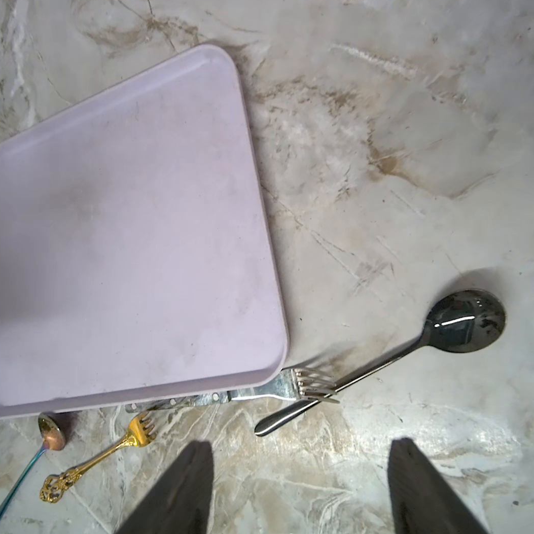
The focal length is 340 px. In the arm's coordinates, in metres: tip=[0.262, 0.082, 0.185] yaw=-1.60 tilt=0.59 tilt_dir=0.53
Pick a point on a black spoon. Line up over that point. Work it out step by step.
Black spoon: at (381, 364)
Going straight down, the gripper lands at: (380, 341)
Gap right in the image ≈ 0.001 m
Gap up in the image ≈ -0.015 m
Image right, in the arm's axes = (cos(yaw), sin(yaw)) = (cos(-1.60), sin(-1.60)) = (-0.029, -1.000)
Image up, in the arm's axes = (-sin(yaw), cos(yaw)) = (1.000, -0.029)
Move = gap right * image right + gap up * image up = 0.001 * (-0.029, -1.000) + (-0.015) * (1.000, -0.029) = (-0.015, -0.001) m
New position = tip + move = (0.262, 0.082) + (-0.015, -0.001) = (0.247, 0.081) m
Length of the move = sqrt((-0.015)^2 + (-0.001)^2) = 0.015 m
Lined up to begin with (within 0.02 m)? 0.015 < 0.02, so yes
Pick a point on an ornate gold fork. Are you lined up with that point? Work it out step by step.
Ornate gold fork: at (99, 458)
Going straight down, the gripper lands at: (380, 341)
Gap right in the image ≈ -0.272 m
Gap up in the image ≈ -0.125 m
Image right, in the arm's axes = (cos(yaw), sin(yaw)) = (cos(-1.60), sin(-1.60)) = (-0.029, -1.000)
Image up, in the arm's axes = (-sin(yaw), cos(yaw)) = (1.000, -0.029)
Move = gap right * image right + gap up * image up = -0.272 * (-0.029, -1.000) + (-0.125) * (1.000, -0.029) = (-0.117, 0.276) m
New position = tip + move = (0.262, 0.082) + (-0.117, 0.276) = (0.145, 0.358) m
Length of the move = sqrt((-0.117)^2 + 0.276^2) = 0.300 m
Lined up (within 0.02 m)? 0.300 >= 0.02, so no
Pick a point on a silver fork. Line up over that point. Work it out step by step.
Silver fork: at (297, 384)
Going straight down, the gripper lands at: (380, 341)
Gap right in the image ≈ -0.066 m
Gap up in the image ≈ -0.037 m
Image right, in the arm's axes = (cos(yaw), sin(yaw)) = (cos(-1.60), sin(-1.60)) = (-0.029, -1.000)
Image up, in the arm's axes = (-sin(yaw), cos(yaw)) = (1.000, -0.029)
Move = gap right * image right + gap up * image up = -0.066 * (-0.029, -1.000) + (-0.037) * (1.000, -0.029) = (-0.035, 0.067) m
New position = tip + move = (0.262, 0.082) + (-0.035, 0.067) = (0.227, 0.149) m
Length of the move = sqrt((-0.035)^2 + 0.067^2) = 0.076 m
Lined up to begin with (within 0.02 m)? 0.076 >= 0.02, so no
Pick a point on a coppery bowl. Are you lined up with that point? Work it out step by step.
Coppery bowl: at (54, 435)
Going straight down, the gripper lands at: (380, 341)
Gap right in the image ≈ -0.326 m
Gap up in the image ≈ -0.110 m
Image right, in the arm's axes = (cos(yaw), sin(yaw)) = (cos(-1.60), sin(-1.60)) = (-0.029, -1.000)
Image up, in the arm's axes = (-sin(yaw), cos(yaw)) = (1.000, -0.029)
Move = gap right * image right + gap up * image up = -0.326 * (-0.029, -1.000) + (-0.110) * (1.000, -0.029) = (-0.101, 0.329) m
New position = tip + move = (0.262, 0.082) + (-0.101, 0.329) = (0.161, 0.411) m
Length of the move = sqrt((-0.101)^2 + 0.329^2) = 0.344 m
Lined up (within 0.02 m)? 0.344 >= 0.02, so no
